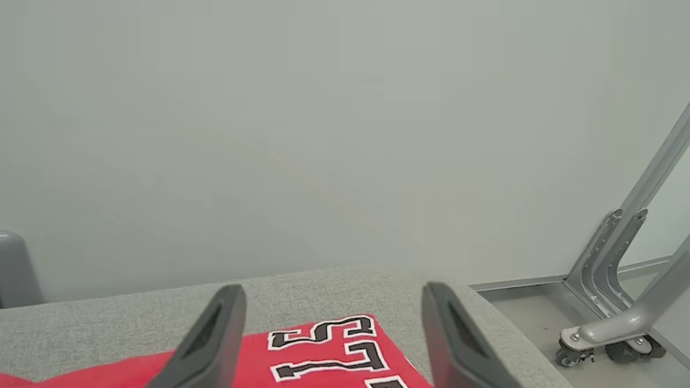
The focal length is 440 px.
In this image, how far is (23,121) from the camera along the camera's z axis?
41.7 centimetres

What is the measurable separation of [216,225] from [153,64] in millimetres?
211

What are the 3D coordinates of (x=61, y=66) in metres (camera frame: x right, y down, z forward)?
(-0.266, -0.120, 0.404)

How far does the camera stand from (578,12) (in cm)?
53.8

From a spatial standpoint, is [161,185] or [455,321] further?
[161,185]

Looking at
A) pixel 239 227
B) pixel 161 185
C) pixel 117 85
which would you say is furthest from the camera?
pixel 239 227

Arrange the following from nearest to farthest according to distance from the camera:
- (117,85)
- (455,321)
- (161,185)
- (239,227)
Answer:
(455,321) → (117,85) → (161,185) → (239,227)

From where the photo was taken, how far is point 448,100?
0.556 metres

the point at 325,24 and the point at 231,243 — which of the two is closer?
the point at 325,24

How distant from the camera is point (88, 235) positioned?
0.507 meters

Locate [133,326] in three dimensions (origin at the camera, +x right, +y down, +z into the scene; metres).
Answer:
(-0.138, 0.086, 0.275)

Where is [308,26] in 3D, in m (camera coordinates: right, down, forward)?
(-0.037, -0.170, 0.458)

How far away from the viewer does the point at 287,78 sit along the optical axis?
481 mm

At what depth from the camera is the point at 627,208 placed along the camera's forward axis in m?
0.741

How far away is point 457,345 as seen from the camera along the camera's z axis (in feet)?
0.271

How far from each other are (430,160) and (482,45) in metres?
0.154

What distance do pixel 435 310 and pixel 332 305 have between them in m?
0.227

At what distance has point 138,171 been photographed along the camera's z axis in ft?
1.592

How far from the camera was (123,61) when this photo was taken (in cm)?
42.0

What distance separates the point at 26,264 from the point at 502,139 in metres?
0.614

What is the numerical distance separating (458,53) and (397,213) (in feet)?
0.751

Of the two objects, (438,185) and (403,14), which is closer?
(403,14)

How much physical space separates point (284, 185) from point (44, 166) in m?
0.264
